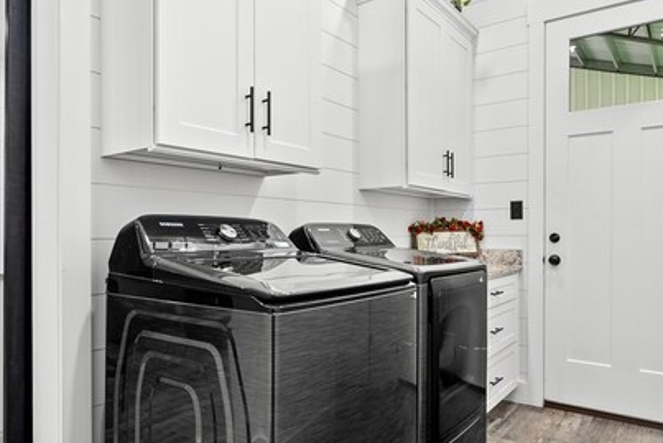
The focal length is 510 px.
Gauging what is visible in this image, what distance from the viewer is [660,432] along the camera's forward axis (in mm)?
2667

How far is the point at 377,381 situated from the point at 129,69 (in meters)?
1.16

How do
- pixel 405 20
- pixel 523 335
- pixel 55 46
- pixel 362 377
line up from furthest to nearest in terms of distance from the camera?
1. pixel 523 335
2. pixel 405 20
3. pixel 55 46
4. pixel 362 377

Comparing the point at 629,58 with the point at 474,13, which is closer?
the point at 629,58

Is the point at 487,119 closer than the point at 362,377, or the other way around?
the point at 362,377

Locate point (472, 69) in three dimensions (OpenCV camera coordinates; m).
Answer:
(0.94, -1.00, 3.42)

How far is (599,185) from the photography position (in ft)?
9.71

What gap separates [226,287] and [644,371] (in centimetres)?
267

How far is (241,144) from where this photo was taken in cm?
175

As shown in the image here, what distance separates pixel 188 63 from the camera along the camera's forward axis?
1587 millimetres

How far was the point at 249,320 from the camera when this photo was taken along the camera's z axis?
109 cm

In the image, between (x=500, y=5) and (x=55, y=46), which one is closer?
(x=55, y=46)

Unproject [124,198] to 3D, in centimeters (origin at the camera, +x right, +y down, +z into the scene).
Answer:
(-68, -7, 171)

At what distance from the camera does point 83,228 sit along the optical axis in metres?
1.56

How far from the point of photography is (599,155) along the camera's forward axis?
2.97 meters

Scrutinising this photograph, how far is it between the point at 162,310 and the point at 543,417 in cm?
250

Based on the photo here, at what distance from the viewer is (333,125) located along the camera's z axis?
2.67m

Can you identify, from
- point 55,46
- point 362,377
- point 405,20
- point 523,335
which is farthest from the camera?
point 523,335

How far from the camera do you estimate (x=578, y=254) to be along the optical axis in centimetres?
301

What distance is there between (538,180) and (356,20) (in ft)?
4.77

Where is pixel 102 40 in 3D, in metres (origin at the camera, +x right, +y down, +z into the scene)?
(-0.71, -0.56, 1.65)

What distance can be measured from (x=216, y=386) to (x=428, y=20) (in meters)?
2.37

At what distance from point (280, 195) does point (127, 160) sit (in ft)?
2.43
